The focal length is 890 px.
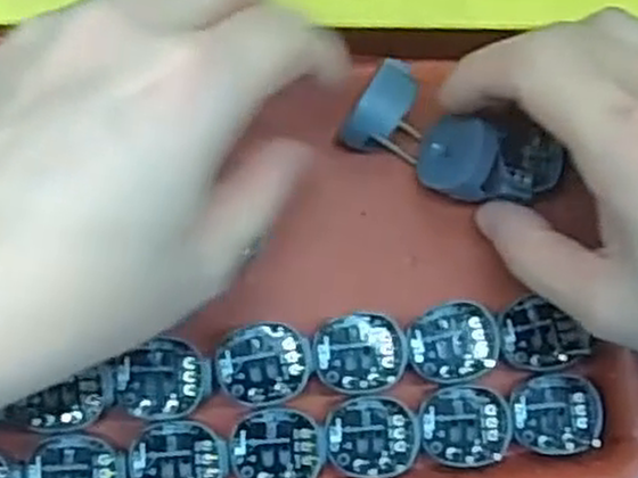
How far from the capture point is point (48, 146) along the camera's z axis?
18.2 centimetres

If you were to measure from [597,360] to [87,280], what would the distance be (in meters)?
0.175

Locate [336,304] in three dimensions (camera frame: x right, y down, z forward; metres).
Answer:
(0.006, 0.021, 0.287)

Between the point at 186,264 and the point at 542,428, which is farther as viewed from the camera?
the point at 542,428

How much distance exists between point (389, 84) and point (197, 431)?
0.394 ft

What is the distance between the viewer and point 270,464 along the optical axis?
0.267 metres

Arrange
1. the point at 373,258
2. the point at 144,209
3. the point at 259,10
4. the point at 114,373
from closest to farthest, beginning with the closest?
the point at 144,209
the point at 259,10
the point at 114,373
the point at 373,258

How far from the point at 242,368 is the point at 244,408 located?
12mm

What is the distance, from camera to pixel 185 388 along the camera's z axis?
0.266 meters

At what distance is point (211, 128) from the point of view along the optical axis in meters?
0.189

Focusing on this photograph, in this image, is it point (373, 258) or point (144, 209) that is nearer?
point (144, 209)

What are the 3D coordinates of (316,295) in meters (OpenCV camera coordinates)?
(-0.001, 0.018, 0.287)

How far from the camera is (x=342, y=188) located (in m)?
0.296

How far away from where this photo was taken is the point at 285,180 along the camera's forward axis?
0.237m

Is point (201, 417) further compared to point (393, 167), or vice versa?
point (393, 167)

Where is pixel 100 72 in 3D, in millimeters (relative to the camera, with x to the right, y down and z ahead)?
(-45, -34, 185)

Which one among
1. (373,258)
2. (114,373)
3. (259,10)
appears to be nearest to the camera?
(259,10)

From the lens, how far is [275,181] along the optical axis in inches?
9.19

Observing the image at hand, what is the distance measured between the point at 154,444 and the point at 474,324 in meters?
0.106

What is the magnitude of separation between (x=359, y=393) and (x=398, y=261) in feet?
0.151

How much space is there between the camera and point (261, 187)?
0.750ft

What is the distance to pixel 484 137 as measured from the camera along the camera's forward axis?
272 millimetres

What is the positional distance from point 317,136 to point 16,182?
5.23 inches
